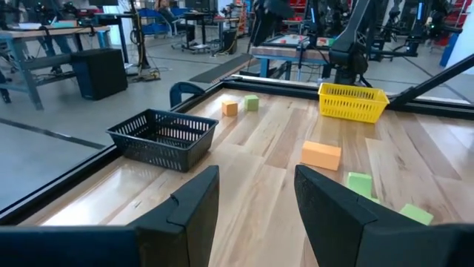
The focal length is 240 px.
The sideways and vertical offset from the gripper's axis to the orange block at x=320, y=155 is 122 millimetres to the right and 108 millimetres down.
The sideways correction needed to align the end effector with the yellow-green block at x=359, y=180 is 154 millimetres to the right.
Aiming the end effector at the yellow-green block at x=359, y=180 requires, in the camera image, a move down.
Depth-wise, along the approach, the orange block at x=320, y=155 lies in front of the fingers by 260 millimetres.
